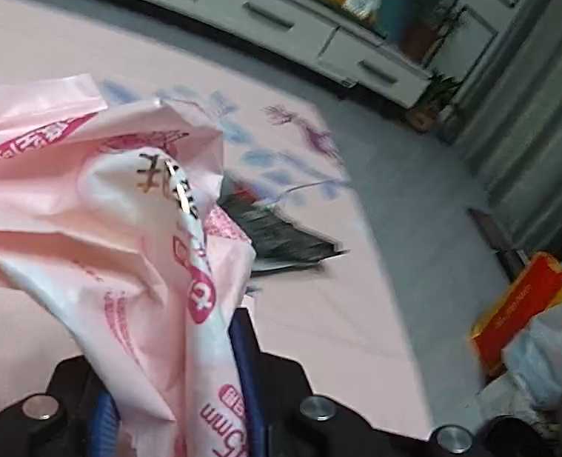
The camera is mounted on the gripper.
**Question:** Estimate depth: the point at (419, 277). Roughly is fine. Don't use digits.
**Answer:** four feet

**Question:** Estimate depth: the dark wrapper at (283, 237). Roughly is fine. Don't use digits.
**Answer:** one foot

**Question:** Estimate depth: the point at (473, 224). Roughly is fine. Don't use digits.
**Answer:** seven feet

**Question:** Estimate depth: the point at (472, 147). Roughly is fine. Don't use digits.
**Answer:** eight feet

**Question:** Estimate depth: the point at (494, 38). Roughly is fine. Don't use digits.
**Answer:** eight feet

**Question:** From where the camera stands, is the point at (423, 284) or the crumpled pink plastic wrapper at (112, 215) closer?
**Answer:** the crumpled pink plastic wrapper at (112, 215)

